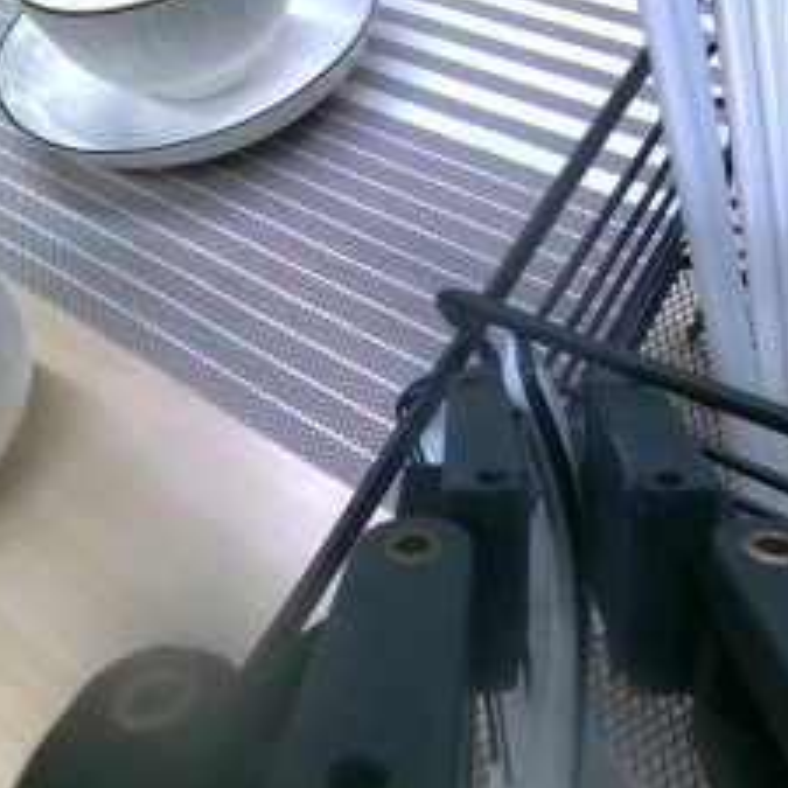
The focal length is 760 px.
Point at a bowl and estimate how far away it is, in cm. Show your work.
Pixel: (159, 22)
Edges: (43, 28), (274, 28)
Apparent span = 274 - 43 = 231 px
Actual span ≈ 8.7 cm
Depth = focal length × actual span / apparent span = 760 × 8.7 / 231 = 28.6 cm
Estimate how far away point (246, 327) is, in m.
0.289
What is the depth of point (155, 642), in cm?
22.9
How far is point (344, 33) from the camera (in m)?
0.363
